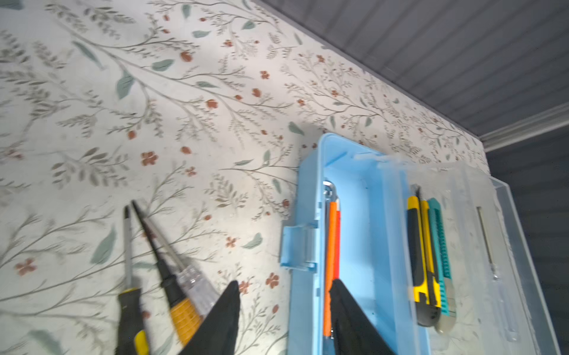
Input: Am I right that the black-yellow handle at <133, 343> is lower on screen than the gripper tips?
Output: Yes.
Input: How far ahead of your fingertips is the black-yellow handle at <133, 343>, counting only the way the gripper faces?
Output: Roughly 3.0 centimeters.
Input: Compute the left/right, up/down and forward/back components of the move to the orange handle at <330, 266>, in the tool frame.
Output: Go 6.4 centimeters to the right, 13.2 centimeters down and 12.7 centimeters forward.
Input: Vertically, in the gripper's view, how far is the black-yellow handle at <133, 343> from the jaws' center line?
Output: Offset is 10.0 centimeters down.
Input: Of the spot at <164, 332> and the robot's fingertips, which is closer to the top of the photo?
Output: The robot's fingertips are nearer the top of the photo than the spot at <164, 332>.
